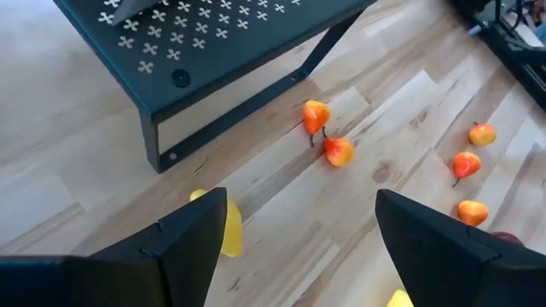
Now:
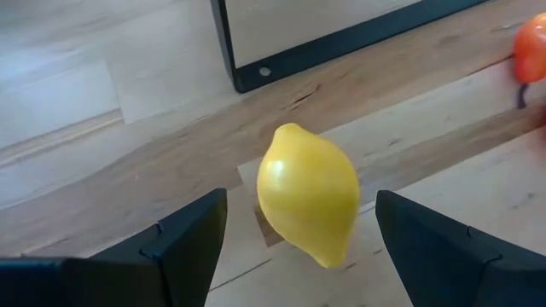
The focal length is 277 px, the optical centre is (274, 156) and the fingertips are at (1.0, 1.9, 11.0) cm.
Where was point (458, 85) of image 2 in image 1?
[282, 140]
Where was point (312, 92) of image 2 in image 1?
[204, 162]
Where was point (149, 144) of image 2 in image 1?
[107, 221]
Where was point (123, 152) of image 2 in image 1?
[89, 230]
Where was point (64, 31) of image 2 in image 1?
[13, 155]
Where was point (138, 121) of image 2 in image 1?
[95, 207]
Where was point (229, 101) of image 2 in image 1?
[154, 179]
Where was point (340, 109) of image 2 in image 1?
[223, 168]
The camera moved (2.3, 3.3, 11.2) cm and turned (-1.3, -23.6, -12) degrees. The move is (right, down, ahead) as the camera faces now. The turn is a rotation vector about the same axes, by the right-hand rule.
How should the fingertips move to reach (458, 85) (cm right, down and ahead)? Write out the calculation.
Same point in image 1: (282, 140)
Lens distortion: small
With the camera's turn undone = (282, 140) rotated by (1.3, 23.6, 12) degrees = (408, 147)
Parallax in y = 147 − 85 = 62 px
Pixels from centre = 147 − 156 = -9 px
Depth = (focal length × move down − pixels from centre × move ahead) ÷ parallax = (277 × 3.3 − (-9) × 11.2) ÷ 62 = (914.1 − (-100.8)) ÷ 62 = 1014.9 ÷ 62 = 16.4 cm
Right of the camera ≈ 11.0 cm
Down from the camera ≈ -4.3 cm
Offset = (right, down, depth) − fingertips = (11.0, -4.3, 16.4) − (1.0, 1.9, 11.0) = (10.0, -6.2, 5.4) cm
Between the fingers? no
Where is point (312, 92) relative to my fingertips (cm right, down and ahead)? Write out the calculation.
Same point in image 1: (204, 162)
Lens distortion: small
With the camera's turn undone = (204, 162) rotated by (1.3, 23.6, 12) degrees = (320, 153)
Parallax in y = 153 − 92 = 61 px
Pixels from centre = 153 − 156 = -3 px
Depth = (focal length × move down − pixels from centre × move ahead) ÷ parallax = (277 × 3.3 − (-3) × 11.2) ÷ 61 = (914.1 − (-33.6)) ÷ 61 = 947.7 ÷ 61 = 15.5 cm
Right of the camera = (x − centre x) × depth ÷ focal length = (312 − 274) × 15.5 ÷ 277 = 2.1 cm
Down from the camera = (y − centre y) × depth ÷ focal length = (92 − 156) × 15.5 ÷ 277 = -3.6 cm
Offset = (right, down, depth) − fingertips = (2.1, -3.6, 15.5) − (1.0, 1.9, 11.0) = (1.1, -5.5, 4.5) cm
Between the fingers? no
